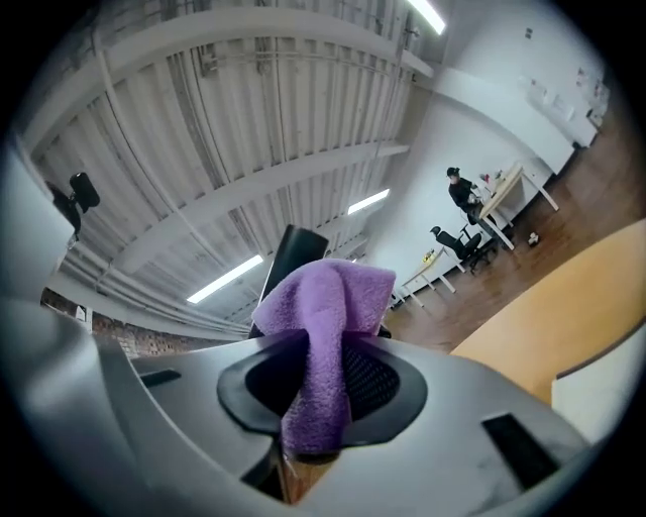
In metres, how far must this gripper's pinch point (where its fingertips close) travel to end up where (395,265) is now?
5.213

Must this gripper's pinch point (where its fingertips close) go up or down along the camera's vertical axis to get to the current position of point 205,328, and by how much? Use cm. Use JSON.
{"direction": "down", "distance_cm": 155.9}

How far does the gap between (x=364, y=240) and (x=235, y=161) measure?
4.446 m

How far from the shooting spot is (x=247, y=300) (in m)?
3.738

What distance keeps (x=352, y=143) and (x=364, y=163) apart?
639 millimetres

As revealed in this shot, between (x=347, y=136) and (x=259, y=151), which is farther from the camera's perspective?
(x=347, y=136)

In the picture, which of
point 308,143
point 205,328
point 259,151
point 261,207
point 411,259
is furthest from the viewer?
point 411,259

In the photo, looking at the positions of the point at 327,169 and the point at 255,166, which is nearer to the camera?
the point at 255,166

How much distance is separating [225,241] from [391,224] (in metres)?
4.036

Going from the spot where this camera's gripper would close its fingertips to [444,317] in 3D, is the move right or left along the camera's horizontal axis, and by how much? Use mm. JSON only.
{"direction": "right", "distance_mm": 1862}

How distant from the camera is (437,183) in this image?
2516 millimetres

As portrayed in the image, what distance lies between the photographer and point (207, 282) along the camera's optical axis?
235.9 centimetres

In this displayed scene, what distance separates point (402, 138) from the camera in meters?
2.514

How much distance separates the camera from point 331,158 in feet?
6.240

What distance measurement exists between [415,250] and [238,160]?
14.335 feet

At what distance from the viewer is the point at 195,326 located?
2.345 m

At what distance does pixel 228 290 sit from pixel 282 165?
8.908 ft

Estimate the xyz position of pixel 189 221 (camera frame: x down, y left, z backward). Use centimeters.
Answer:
(-37.6, 146.0, -128.0)

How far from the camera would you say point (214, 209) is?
137.9 cm

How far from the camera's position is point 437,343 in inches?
60.06

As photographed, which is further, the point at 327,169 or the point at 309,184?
the point at 309,184

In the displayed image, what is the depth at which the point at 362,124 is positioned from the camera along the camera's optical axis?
6.317 ft

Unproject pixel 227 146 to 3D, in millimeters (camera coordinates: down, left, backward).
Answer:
(-1139, 1009, -1200)

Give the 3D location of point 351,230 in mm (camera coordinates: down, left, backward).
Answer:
(-798, -829, -4572)

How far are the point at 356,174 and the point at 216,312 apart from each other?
4.523 m

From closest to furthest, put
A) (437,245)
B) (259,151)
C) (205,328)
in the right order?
1. (259,151)
2. (205,328)
3. (437,245)

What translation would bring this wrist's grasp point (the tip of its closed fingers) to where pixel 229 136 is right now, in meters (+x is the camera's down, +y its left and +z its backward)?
(-1.266, 0.957, -1.028)
